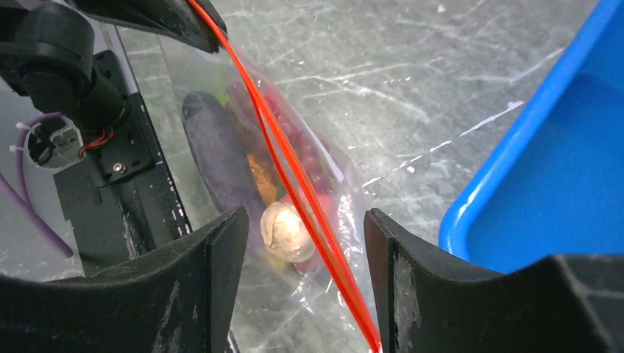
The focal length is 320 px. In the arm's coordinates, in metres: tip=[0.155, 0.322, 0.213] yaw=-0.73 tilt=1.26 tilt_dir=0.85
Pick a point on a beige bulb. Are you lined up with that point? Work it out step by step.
Beige bulb: at (289, 243)
Going straight down, the gripper lands at: (309, 227)
Error right in the image ≈ -0.019 m
Error up in the image ≈ 0.003 m
Image right, in the arm's axes = (cos(yaw), sin(yaw)) = (cos(-0.73), sin(-0.73)) = (0.745, -0.667)
Image up, in the arm's axes = (-sin(yaw), cos(yaw)) = (0.667, 0.745)
Move = error right × image right + error up × image up = -0.019 × (0.745, -0.667) + 0.003 × (0.667, 0.745) = (-0.012, 0.015) m
Goal = tip + move = (0.155, 0.322) + (-0.012, 0.015) = (0.143, 0.337) m
Distance to move = √((-0.012)² + 0.015²) = 0.019 m
Lined up (within 0.02 m)? 0.019 < 0.02, so yes
